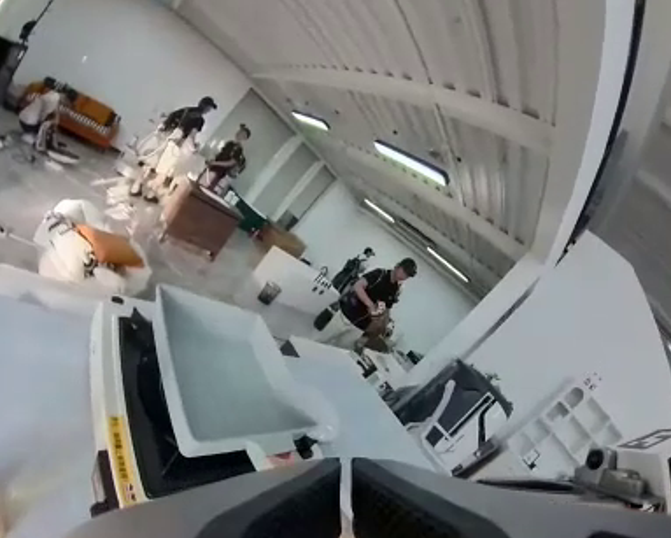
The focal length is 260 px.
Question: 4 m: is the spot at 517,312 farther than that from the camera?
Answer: no

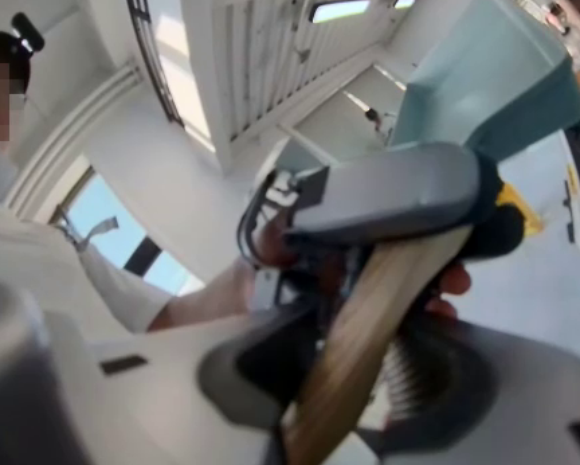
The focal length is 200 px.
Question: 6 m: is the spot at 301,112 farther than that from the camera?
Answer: no

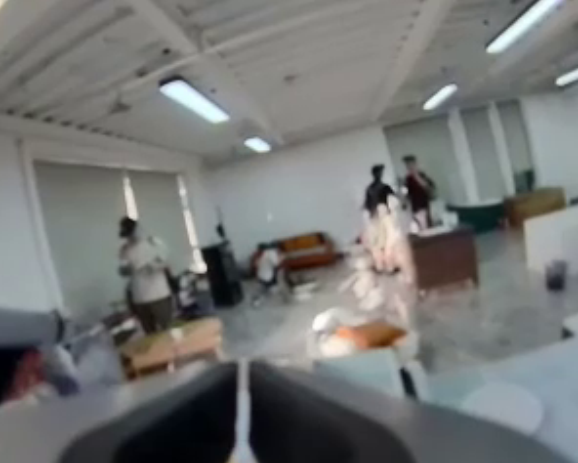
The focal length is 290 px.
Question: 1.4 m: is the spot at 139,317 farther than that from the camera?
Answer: yes

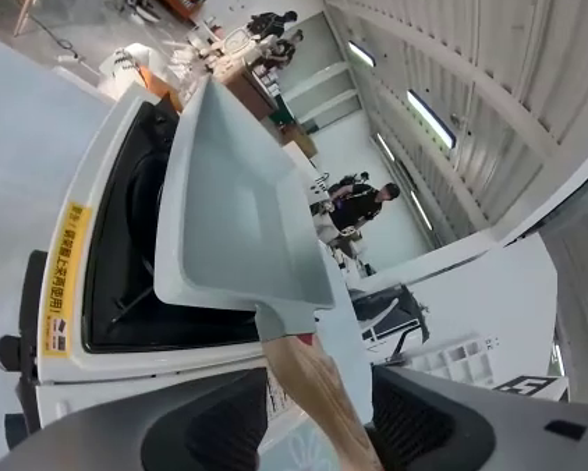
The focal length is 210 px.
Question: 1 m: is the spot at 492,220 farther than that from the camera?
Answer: yes

